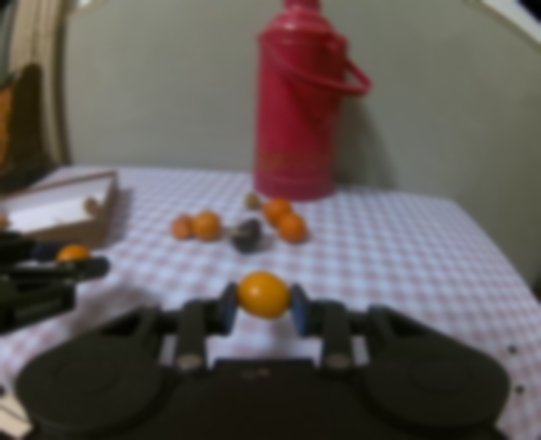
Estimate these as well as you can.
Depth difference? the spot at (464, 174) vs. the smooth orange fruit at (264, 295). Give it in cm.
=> Looks like 32.8 cm.
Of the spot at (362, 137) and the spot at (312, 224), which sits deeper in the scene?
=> The spot at (362, 137) is further.
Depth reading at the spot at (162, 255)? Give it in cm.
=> The spot at (162, 255) sits about 28.4 cm away.
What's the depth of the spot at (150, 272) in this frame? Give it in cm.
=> The depth is 25.7 cm.
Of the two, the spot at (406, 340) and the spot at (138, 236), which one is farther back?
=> The spot at (138, 236) is deeper.
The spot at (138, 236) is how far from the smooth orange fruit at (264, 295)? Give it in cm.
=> Somewhere around 25.6 cm.
